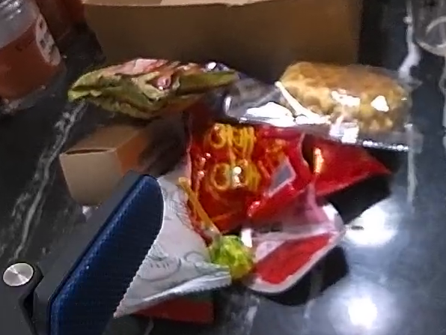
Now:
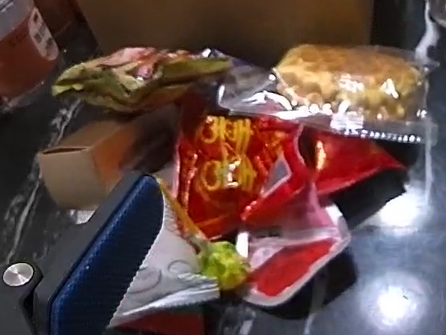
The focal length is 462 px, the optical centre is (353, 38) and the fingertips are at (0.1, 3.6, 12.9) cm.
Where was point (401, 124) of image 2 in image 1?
[390, 135]
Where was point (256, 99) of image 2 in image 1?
[260, 109]
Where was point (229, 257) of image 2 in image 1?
[238, 249]
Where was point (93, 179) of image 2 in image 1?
[116, 176]
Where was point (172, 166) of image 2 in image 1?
[182, 167]
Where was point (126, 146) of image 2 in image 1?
[142, 149]
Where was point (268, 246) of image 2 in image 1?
[270, 240]
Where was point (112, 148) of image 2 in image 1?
[131, 150]
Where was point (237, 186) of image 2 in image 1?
[244, 187]
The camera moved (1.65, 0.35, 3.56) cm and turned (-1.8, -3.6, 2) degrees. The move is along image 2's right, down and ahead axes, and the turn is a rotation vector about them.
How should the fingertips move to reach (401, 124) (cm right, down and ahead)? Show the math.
In image 1: (390, 135)
Lens distortion: small
Corrected for the turn = (390, 135) rotated by (1.8, 3.6, -2) degrees = (422, 119)
Disparity in x = 422 - 401 = 21 px
Pixels from centre = 422 - 353 = 69 px
Depth = (focal length * move right - pixels from centre * move ahead) / disparity = (462 * 1.65 - 69 * 3.56) / 21 = (762.3 - 245.64) / 21 = 516.66 / 21 = 24.6 cm
Right of the camera = (x - centre x) * depth / focal length = (401 - 353) * 24.6 / 462 = 2.6 cm
Down from the camera = (y - centre y) * depth / focal length = (124 - 38) * 24.6 / 462 = 4.6 cm
Offset = (right, down, depth) - fingertips = (2.6, 4.6, 24.6) - (0.1, 3.6, 12.9) = (2.5, 1.0, 11.7) cm
Would the fingertips close on that exact spot? no
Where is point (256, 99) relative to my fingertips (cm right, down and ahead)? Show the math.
In image 1: (260, 109)
Lens distortion: small
Corrected for the turn = (260, 109) rotated by (1.8, 3.6, -2) degrees = (292, 96)
Disparity in x = 292 - 256 = 36 px
Pixels from centre = 292 - 353 = -61 px
Depth = (focal length * move right - pixels from centre * move ahead) / disparity = (462 * 1.65 - (-61) * 3.56) / 36 = (762.3 - (-217.16)) / 36 = 979.46 / 36 = 27.2 cm
Right of the camera = (x - centre x) * depth / focal length = (256 - 353) * 27.2 / 462 = -5.7 cm
Down from the camera = (y - centre y) * depth / focal length = (99 - 38) * 27.2 / 462 = 3.6 cm
Offset = (right, down, depth) - fingertips = (-5.7, 3.6, 27.2) - (0.1, 3.6, 12.9) = (-5.8, 0.0, 14.3) cm
Would the fingertips close on that exact spot? no
